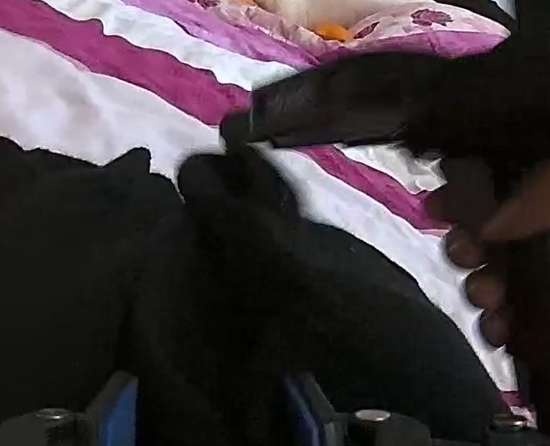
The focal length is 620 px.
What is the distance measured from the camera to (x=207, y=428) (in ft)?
0.48

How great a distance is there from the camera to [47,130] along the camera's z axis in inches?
12.93

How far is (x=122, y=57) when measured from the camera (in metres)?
0.56

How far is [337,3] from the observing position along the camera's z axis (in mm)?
1496

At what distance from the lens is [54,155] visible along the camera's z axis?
0.29 meters

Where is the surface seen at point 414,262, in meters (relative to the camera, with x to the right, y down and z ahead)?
(0.107, 0.029, 0.473)

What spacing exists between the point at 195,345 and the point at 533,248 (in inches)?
4.22

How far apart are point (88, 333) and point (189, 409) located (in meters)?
0.04

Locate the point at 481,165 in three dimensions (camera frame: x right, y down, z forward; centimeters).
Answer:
(6.7, -1.9, 19.6)

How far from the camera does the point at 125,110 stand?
411 mm

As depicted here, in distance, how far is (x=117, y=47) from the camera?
0.59 meters

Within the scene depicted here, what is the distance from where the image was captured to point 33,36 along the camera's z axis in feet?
1.59

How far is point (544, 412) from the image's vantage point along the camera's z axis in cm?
18.5

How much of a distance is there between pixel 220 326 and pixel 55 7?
0.56 m

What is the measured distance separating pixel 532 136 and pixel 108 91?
1.075 ft

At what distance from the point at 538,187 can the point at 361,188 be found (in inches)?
16.39

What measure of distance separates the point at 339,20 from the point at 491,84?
4.560 ft

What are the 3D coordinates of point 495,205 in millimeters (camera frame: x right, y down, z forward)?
(72, -6, 195)
